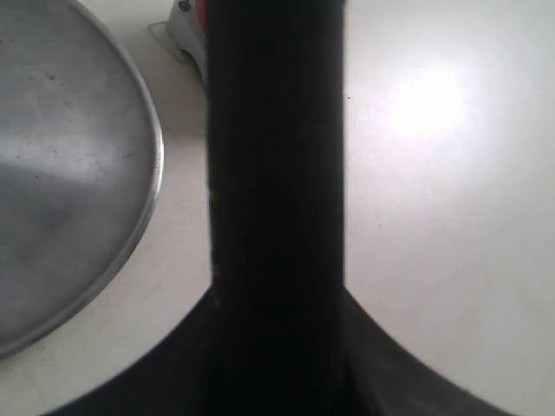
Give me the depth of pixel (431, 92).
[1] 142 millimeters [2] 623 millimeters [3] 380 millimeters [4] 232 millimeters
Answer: 3
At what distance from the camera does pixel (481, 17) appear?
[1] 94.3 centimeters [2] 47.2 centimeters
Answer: 2
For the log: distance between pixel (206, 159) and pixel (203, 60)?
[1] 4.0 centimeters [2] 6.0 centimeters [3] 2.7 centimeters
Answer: 2
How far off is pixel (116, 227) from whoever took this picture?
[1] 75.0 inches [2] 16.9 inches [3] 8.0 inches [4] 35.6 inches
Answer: 3
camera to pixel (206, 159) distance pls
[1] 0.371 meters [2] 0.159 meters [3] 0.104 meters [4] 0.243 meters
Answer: 4
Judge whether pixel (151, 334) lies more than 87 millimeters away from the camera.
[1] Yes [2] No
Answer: 1
